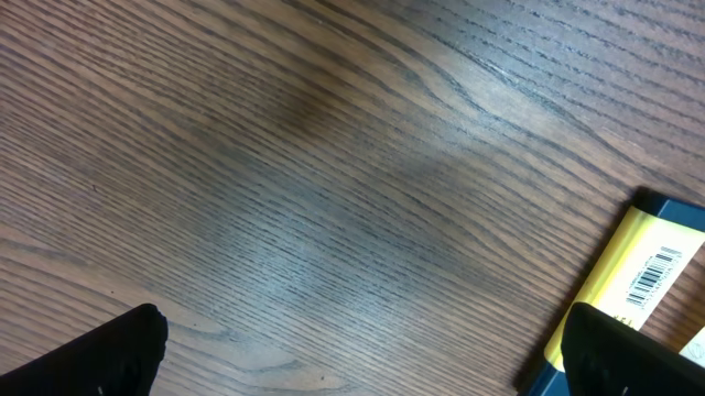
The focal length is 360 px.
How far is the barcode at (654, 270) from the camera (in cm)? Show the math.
True size ~ 2.5 cm
Opposite edges: (632, 302), (671, 249)
Size in pixels = sqrt((671 - 632)**2 + (302 - 249)**2) = 66 px
Depth = focal length * true size / size in pixels = 360 * 2.5 / 66 = 13.6 cm
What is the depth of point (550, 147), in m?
0.136
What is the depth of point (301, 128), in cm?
14.3
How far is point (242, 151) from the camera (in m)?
0.148
